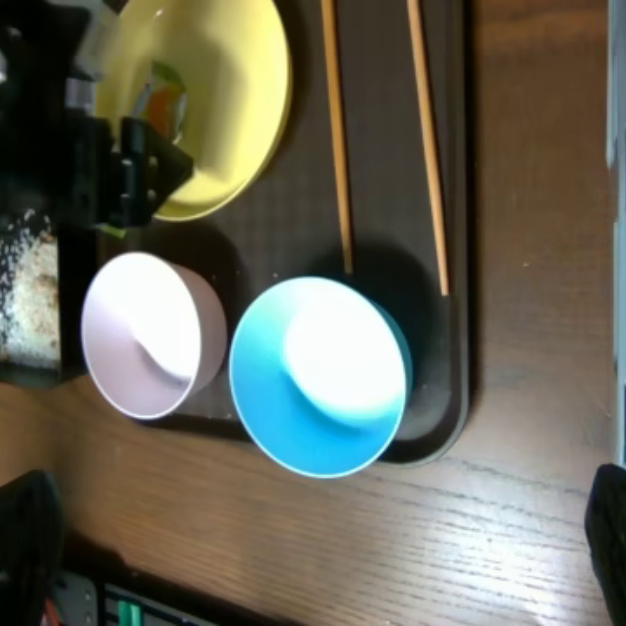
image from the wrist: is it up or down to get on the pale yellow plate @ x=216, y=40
up
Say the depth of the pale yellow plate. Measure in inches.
16.0 inches
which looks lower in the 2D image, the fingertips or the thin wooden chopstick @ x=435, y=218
the fingertips
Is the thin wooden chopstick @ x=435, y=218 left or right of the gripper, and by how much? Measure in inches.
2.8 inches to the right
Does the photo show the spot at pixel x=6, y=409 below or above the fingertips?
above
